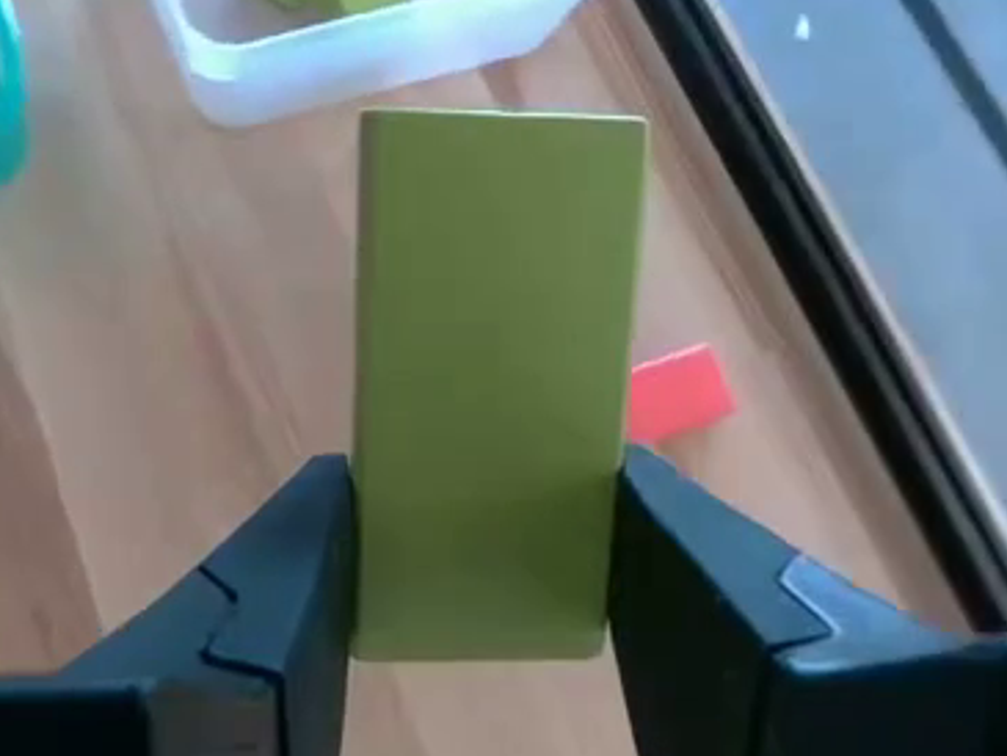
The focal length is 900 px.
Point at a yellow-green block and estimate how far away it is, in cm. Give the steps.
Pixel: (497, 191)
Endpoints: (488, 658), (504, 115)
Apparent size = sqrt((504 - 488)^2 + (658 - 115)^2) = 543 px
Real size ≈ 5.8 cm
Depth = focal length * real size / apparent size = 900 * 5.8 / 543 = 9.6 cm
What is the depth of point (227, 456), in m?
0.333
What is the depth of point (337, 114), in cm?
38.9
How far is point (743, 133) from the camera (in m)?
0.412
